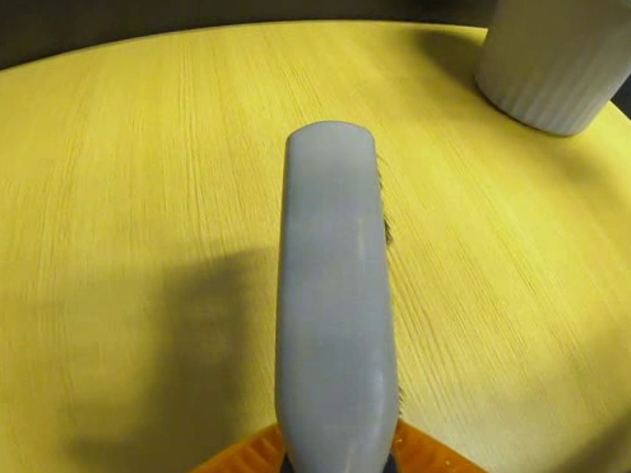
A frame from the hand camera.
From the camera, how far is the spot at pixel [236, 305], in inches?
around 11.2 in
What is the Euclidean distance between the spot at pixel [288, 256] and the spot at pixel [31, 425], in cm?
around 25.5 cm
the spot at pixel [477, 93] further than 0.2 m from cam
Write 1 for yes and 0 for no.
1
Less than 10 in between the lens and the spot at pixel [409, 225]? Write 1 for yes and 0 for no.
0
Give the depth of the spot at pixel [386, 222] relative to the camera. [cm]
around 34.4 cm
